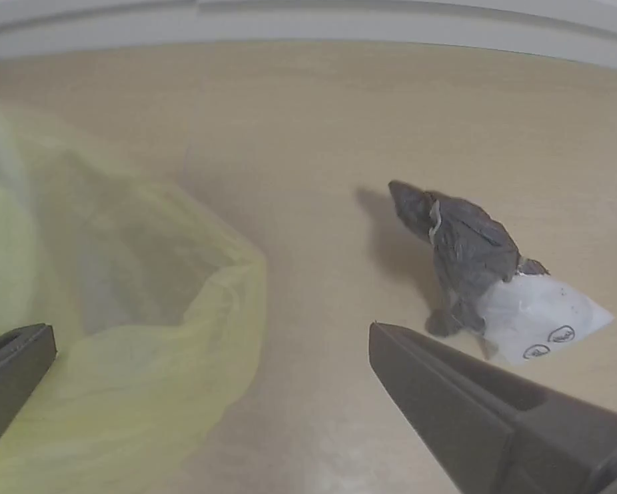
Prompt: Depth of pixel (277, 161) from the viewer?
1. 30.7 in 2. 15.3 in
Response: 2. 15.3 in

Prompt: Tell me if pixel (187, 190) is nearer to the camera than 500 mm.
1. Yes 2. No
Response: 1. Yes

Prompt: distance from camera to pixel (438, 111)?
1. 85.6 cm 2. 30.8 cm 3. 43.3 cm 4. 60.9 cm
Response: 3. 43.3 cm

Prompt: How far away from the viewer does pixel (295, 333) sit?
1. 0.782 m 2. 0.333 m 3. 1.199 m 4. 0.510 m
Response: 2. 0.333 m

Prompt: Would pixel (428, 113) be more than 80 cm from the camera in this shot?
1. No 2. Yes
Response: 1. No

